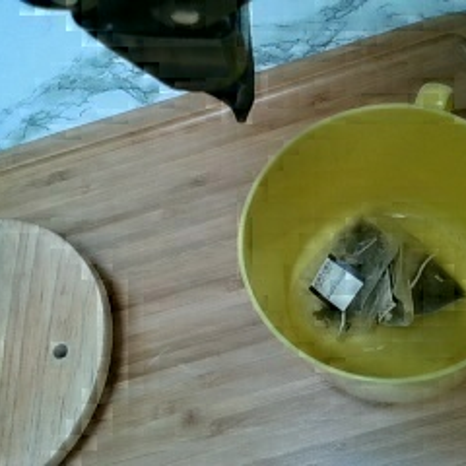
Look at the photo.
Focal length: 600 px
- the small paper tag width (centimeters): 2.0
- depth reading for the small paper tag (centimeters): 26.3
